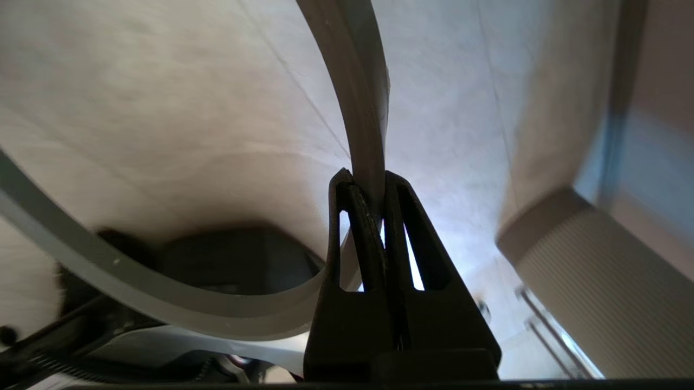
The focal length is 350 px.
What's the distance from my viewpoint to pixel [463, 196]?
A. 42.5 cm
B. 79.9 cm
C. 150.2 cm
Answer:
B
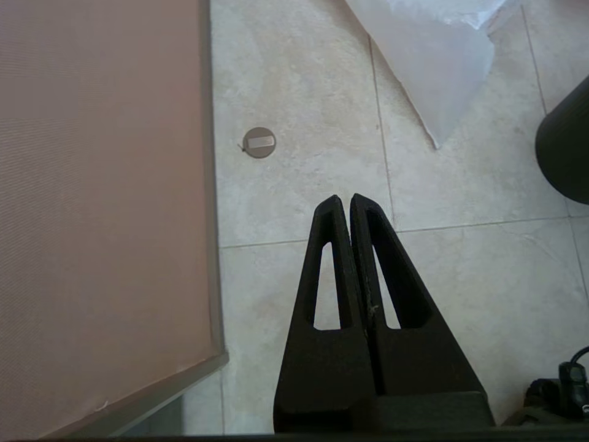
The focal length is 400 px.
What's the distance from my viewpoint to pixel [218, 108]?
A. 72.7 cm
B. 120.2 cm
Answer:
A
